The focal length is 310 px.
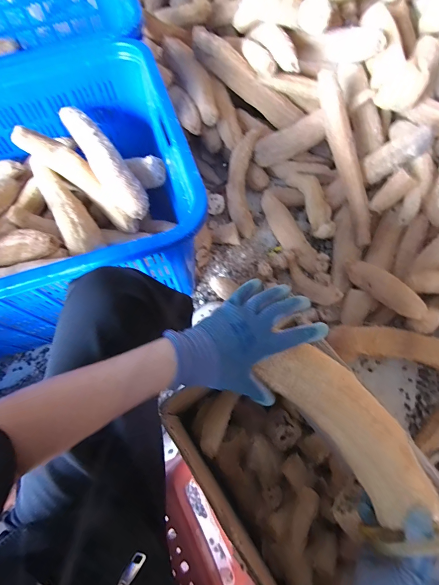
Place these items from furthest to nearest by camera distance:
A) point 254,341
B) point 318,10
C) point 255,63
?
point 255,63, point 318,10, point 254,341

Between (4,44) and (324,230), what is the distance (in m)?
1.20

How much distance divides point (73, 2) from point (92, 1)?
66 mm

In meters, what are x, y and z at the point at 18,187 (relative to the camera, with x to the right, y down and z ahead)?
(-0.523, -0.274, 0.815)

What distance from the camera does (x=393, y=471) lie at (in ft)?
1.05

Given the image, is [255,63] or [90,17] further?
[90,17]

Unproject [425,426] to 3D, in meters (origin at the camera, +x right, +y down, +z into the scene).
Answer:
(0.479, 0.311, 0.729)

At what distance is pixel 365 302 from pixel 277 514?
0.50m

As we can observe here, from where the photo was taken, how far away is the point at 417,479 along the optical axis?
311 millimetres

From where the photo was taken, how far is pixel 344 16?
3.160 ft

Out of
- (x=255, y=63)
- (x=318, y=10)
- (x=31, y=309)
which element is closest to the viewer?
(x=31, y=309)

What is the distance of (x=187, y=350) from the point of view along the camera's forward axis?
315 millimetres

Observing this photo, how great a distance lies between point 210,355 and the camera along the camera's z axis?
317 millimetres

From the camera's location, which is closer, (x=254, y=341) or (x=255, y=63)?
(x=254, y=341)

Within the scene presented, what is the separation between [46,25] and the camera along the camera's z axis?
1119mm

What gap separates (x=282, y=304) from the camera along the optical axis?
1.190 ft

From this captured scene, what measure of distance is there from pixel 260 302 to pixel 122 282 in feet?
0.60

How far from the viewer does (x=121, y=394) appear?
31.3cm

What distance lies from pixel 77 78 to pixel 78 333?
2.286 feet

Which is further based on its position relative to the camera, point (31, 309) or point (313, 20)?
point (313, 20)

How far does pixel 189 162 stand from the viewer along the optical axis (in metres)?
0.57

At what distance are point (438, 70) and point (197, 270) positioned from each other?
33.93 inches

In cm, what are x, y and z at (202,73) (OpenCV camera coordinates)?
(-4.9, -64.5, 92.2)
